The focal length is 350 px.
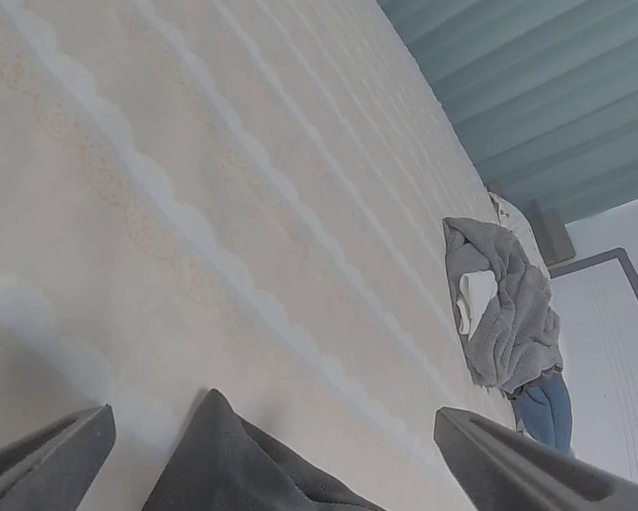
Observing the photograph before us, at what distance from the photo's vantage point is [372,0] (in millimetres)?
888

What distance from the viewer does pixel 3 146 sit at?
0.089 m

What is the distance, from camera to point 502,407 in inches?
21.25

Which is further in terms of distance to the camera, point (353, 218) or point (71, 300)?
point (353, 218)

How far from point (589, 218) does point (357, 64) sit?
5.419ft

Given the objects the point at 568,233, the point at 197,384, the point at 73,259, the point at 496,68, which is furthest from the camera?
the point at 568,233

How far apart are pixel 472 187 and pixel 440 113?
0.238m

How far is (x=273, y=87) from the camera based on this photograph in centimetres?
24.6

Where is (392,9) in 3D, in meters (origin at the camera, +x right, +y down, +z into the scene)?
(0.305, -0.933, 1.186)

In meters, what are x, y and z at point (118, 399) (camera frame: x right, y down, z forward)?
(-0.066, 0.049, 0.103)

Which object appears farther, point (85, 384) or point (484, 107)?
point (484, 107)

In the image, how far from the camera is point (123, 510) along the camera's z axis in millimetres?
90

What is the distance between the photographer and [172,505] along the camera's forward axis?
0.325 ft

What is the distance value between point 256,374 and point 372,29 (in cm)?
73.5

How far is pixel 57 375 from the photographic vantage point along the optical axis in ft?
0.293

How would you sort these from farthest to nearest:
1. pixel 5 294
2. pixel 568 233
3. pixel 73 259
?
pixel 568 233
pixel 73 259
pixel 5 294

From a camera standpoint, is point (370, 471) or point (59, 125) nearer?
point (59, 125)

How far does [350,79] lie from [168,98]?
0.978 ft

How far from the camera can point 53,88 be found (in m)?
0.109

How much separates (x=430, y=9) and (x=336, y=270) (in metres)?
1.374

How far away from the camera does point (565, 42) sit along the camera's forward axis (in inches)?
42.70

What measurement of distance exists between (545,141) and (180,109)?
164.8cm

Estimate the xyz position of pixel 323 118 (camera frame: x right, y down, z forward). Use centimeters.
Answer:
(0.5, -11.9, 29.7)
